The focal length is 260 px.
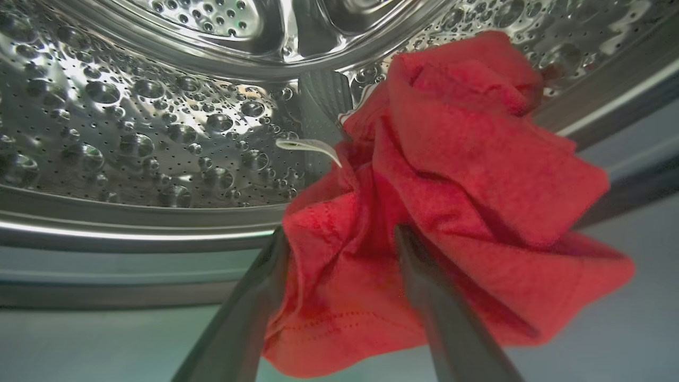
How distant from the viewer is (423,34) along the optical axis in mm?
284

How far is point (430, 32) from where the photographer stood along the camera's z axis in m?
0.281

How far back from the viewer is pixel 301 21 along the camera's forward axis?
27.4cm

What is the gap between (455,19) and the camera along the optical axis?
0.268 meters

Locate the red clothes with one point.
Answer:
(466, 158)

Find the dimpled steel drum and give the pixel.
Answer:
(132,117)

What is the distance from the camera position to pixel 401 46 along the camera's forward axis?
0.293 metres
